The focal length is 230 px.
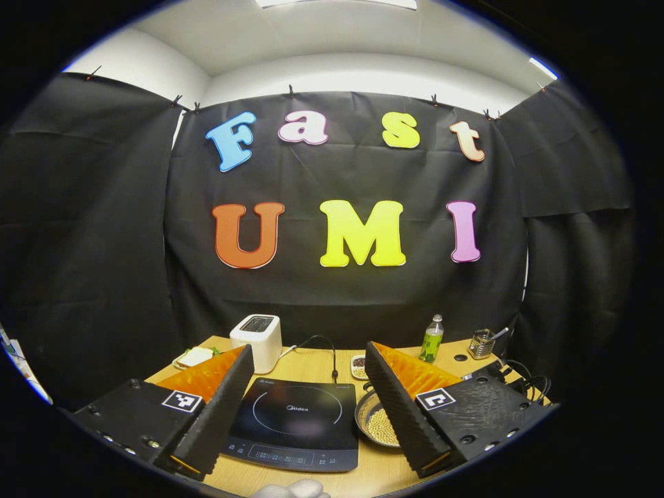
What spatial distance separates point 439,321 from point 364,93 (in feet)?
3.95

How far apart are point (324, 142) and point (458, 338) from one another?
1175 mm

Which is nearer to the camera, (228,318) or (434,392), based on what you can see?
(434,392)

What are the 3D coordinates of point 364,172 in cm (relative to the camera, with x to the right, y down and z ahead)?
(13.7, -35.7, 85.9)

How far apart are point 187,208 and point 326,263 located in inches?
26.86

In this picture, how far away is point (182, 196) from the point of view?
32.43 inches

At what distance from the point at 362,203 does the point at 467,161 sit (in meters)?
0.62

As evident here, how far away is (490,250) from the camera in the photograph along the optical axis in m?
0.86

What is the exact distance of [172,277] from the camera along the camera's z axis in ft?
2.63

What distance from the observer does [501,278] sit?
858 mm

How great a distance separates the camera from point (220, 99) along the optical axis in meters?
0.93

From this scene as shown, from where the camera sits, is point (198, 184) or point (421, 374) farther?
point (198, 184)

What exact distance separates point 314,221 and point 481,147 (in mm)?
1015

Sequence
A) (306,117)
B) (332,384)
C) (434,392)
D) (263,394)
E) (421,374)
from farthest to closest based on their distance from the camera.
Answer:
(306,117)
(332,384)
(263,394)
(421,374)
(434,392)

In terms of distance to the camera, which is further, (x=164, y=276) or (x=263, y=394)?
(x=164, y=276)

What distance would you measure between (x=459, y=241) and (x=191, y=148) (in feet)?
4.45

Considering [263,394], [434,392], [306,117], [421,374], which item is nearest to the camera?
[434,392]

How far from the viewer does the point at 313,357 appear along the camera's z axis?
2.239 ft

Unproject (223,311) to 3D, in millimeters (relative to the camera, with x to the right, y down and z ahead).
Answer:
(-453, 301, 819)

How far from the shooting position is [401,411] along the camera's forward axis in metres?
0.07

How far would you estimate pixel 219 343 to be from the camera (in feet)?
2.31

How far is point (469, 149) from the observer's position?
0.86 meters

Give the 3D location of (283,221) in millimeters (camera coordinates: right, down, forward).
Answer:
(-186, -122, 841)
